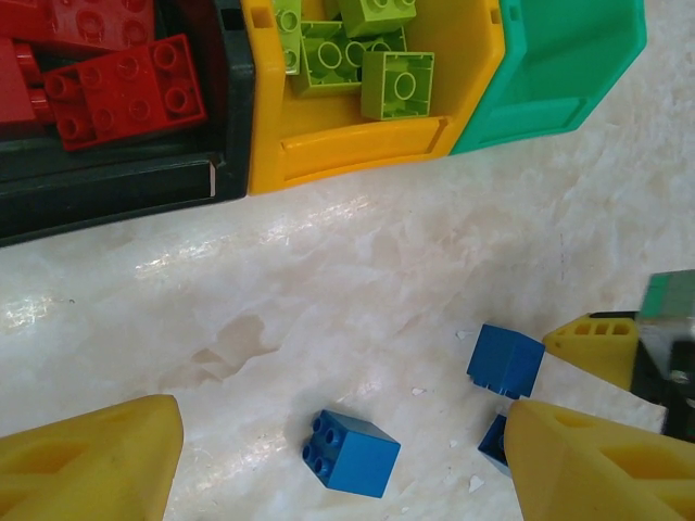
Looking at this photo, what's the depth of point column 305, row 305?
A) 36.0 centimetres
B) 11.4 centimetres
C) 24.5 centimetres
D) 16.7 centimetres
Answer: C) 24.5 centimetres
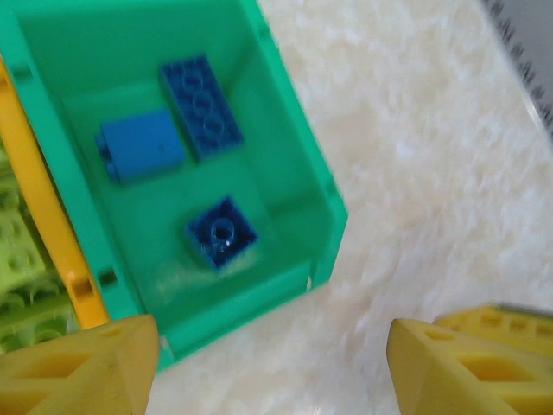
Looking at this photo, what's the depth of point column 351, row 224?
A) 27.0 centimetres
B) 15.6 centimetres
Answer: A) 27.0 centimetres
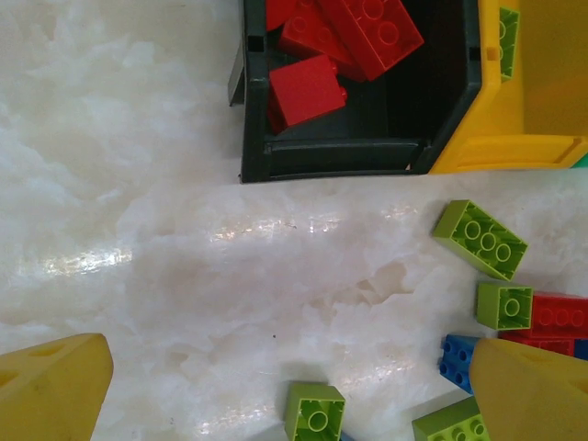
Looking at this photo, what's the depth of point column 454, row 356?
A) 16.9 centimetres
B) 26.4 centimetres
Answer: B) 26.4 centimetres
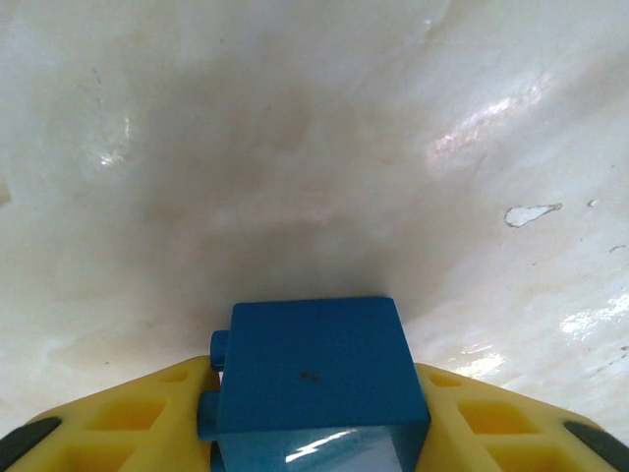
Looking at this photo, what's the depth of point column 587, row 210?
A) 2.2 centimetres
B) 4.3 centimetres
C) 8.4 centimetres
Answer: C) 8.4 centimetres
